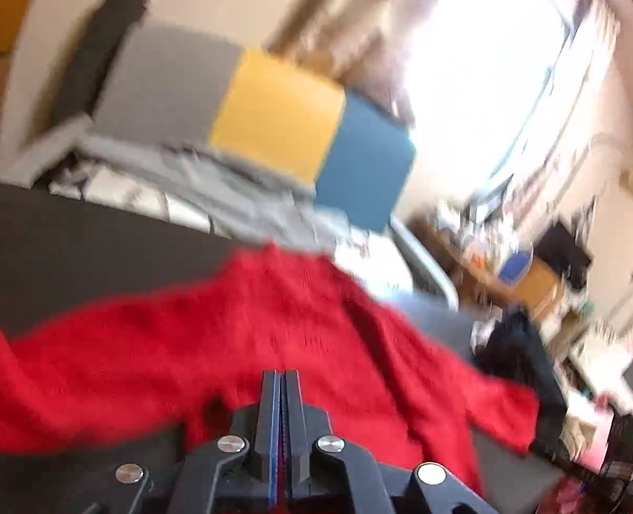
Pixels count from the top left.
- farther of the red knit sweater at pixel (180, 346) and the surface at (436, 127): the surface at (436, 127)
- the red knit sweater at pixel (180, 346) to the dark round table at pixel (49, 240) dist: 25 cm
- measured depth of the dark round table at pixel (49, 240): 32 cm
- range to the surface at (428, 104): 145 cm
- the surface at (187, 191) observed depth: 76 cm
